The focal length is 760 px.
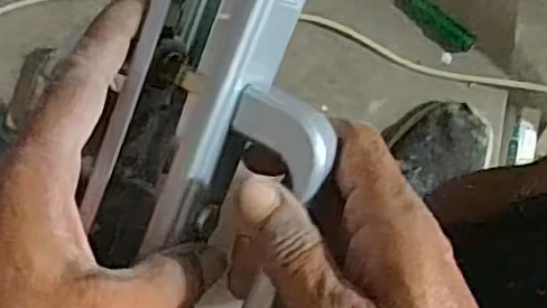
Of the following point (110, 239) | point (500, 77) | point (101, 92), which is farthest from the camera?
point (500, 77)

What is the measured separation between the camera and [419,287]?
252 mm

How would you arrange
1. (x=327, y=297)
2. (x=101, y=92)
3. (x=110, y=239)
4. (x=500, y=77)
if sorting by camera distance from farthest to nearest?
(x=500, y=77)
(x=110, y=239)
(x=101, y=92)
(x=327, y=297)

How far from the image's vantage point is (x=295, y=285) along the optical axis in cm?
26.2

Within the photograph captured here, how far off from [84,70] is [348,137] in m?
0.10

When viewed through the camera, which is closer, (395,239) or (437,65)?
(395,239)

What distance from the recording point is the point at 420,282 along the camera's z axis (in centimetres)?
25.2

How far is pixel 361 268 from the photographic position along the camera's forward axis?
0.857 ft

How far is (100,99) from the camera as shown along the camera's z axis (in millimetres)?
291

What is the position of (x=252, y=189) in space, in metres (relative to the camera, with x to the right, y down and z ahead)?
(-0.008, 0.013, 0.278)

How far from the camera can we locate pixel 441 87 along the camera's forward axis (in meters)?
0.89

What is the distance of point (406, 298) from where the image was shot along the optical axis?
0.25 m

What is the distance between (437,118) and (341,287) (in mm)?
629

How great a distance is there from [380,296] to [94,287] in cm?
9.8

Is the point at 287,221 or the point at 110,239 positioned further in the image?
the point at 110,239

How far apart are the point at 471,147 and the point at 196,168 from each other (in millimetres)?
606

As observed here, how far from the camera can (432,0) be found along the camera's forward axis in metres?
0.90

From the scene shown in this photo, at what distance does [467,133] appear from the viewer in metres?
0.84

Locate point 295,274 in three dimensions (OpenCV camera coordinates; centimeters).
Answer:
(0.8, 4.2, 26.3)

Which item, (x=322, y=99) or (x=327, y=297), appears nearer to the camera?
(x=327, y=297)

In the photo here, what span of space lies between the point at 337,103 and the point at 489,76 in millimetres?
174

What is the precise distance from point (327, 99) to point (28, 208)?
2.088 feet

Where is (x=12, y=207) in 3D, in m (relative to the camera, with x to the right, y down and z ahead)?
(-0.091, 0.019, 0.264)
